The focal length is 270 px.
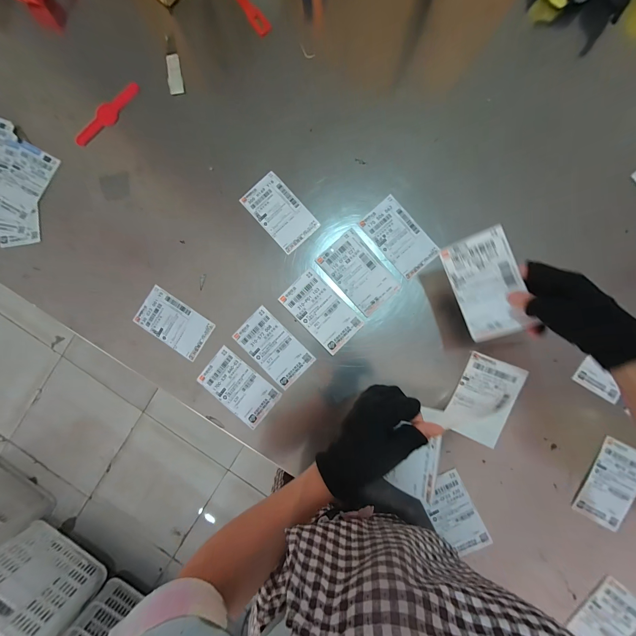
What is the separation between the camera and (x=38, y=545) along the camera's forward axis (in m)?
1.023

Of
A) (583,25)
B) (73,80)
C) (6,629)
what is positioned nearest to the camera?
(583,25)

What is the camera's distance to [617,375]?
0.912 feet

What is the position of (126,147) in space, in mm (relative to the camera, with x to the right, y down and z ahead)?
(-341, -303, 478)

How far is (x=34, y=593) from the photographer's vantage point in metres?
0.923

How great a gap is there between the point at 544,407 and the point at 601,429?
0.285 feet

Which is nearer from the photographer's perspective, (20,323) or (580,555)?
(580,555)

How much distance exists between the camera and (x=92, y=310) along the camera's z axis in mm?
460

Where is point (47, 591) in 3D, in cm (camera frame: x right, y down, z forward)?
(-95.3, 96.3, 95.0)

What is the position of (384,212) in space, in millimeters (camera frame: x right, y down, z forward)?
(111, -178, 454)

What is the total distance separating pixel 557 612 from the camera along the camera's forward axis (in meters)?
0.417

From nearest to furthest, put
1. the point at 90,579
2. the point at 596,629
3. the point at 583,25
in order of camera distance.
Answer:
the point at 596,629, the point at 583,25, the point at 90,579

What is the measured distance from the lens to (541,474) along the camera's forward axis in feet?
1.418

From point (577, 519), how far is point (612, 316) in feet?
1.168

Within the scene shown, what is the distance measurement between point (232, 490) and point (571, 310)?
54.59 inches

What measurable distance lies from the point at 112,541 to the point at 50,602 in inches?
11.36

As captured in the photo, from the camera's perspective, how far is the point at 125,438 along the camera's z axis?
1.254 meters

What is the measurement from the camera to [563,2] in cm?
42.5

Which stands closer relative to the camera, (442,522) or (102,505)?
(442,522)

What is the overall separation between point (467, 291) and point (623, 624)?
568 millimetres

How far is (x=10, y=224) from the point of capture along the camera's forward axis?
1.527 feet

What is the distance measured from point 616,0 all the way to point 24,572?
2140 mm
